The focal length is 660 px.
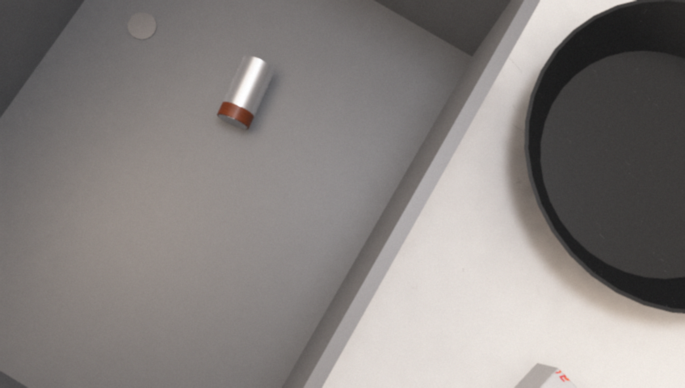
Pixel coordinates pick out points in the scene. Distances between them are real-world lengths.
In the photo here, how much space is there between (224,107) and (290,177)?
0.238ft

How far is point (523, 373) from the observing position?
1.640ft

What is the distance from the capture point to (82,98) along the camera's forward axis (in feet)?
1.675

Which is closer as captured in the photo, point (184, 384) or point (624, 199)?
point (184, 384)

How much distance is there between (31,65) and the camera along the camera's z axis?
1.656 feet

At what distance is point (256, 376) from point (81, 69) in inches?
10.64

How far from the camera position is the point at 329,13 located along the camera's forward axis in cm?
53.5

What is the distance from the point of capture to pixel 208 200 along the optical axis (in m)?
0.504

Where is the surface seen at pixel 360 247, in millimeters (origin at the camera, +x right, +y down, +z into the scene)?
(14, 41, 505)

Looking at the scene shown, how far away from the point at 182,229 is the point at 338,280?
0.122 m

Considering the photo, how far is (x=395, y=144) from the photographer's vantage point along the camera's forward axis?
0.520 m

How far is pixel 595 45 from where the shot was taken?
52.6cm

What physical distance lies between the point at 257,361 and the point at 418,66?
26.0cm

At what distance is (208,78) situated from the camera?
1.705 ft

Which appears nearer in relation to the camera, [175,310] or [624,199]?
[175,310]

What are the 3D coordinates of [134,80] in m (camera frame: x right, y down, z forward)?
(-0.161, -0.088, 0.516)

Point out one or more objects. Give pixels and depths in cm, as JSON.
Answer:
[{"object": "battery", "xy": [245, 92], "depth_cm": 49.3}]
